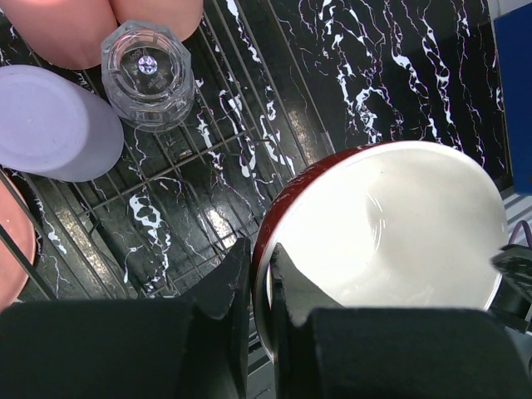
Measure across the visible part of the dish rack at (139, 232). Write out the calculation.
Real size ≈ 39.6 cm
Edges: (19, 297), (298, 65)
Apparent size = √((298 - 19)² + (297 - 65)²) = 363 px
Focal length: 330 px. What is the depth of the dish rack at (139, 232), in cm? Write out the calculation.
Distance from the camera = focal length × real size / apparent size = 330 × 39.6 / 363 = 36.0 cm
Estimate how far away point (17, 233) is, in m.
0.311
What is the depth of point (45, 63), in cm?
30.7
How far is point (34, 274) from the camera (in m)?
0.326
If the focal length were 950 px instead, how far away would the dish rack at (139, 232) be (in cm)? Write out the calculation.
Distance from the camera = focal length × real size / apparent size = 950 × 39.6 / 363 = 103.6 cm
